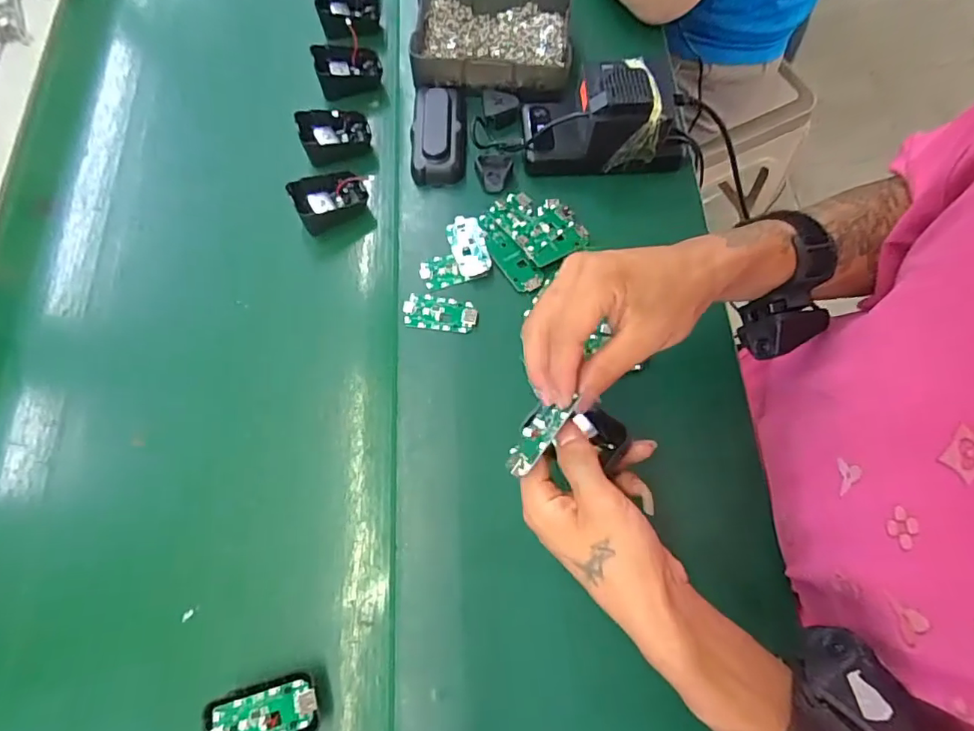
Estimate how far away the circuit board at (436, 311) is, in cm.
46.6
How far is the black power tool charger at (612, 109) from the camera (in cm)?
49.1
